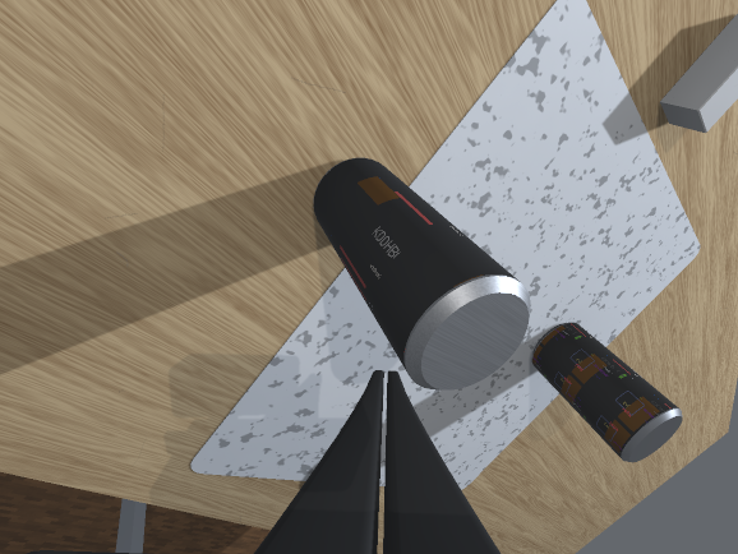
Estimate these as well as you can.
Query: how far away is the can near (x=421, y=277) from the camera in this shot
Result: 13.7 centimetres
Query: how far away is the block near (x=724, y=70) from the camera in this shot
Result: 26.3 centimetres
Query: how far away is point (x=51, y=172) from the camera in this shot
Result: 18.2 centimetres
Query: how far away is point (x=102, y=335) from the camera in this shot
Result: 23.5 centimetres
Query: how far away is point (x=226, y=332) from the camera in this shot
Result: 26.5 centimetres
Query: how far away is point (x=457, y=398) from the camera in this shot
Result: 41.7 centimetres
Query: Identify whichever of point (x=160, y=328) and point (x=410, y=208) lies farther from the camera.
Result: point (x=160, y=328)
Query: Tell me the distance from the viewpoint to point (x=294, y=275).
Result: 25.9 centimetres
